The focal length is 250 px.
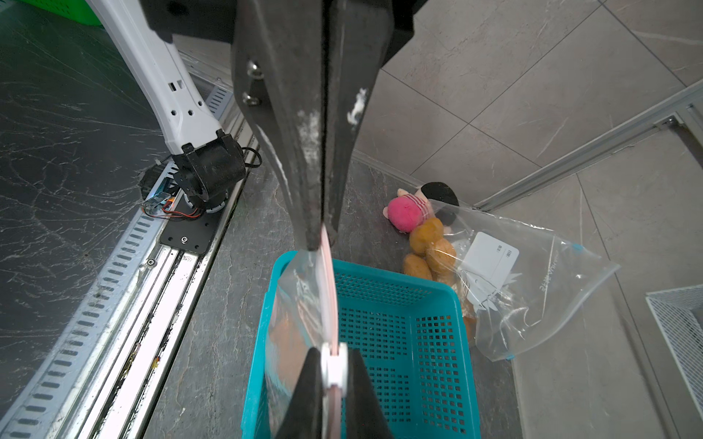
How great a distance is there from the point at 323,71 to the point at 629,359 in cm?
70.6

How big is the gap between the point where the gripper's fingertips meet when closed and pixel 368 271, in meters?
0.311

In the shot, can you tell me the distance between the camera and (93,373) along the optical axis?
0.309 metres

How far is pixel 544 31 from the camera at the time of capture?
43.0 cm

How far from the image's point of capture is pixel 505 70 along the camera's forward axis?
490mm

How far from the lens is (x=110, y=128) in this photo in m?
0.421

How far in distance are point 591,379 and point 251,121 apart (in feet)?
2.403

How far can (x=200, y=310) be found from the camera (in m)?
0.378

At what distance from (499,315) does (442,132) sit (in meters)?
0.416

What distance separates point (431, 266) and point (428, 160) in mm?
330

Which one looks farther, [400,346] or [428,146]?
[428,146]

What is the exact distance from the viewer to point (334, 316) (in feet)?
0.279

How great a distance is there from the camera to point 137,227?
15.16 inches

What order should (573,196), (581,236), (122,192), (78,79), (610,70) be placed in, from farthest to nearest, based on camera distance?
(573,196) → (581,236) → (610,70) → (78,79) → (122,192)

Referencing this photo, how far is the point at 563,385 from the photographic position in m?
0.514

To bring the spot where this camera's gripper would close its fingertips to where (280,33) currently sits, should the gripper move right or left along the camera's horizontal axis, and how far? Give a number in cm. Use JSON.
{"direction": "left", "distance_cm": 1.7}

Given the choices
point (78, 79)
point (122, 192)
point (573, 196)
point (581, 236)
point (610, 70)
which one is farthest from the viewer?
point (573, 196)

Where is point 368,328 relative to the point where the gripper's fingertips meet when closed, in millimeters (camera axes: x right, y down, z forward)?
(56, 144, 376)

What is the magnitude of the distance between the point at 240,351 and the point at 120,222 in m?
0.260

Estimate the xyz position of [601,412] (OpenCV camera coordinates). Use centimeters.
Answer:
(48.8, 33.2, 45.6)

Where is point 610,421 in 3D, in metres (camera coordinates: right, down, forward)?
(0.491, 0.338, 0.444)

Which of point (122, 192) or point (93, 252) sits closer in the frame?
point (93, 252)

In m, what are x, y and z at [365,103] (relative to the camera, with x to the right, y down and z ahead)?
(0.009, -0.037, 0.083)

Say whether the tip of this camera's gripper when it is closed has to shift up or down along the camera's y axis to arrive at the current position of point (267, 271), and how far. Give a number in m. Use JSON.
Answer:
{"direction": "down", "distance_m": 0.036}

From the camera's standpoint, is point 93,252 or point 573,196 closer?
point 93,252

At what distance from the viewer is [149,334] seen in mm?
346

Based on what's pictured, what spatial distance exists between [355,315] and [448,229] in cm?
24.8
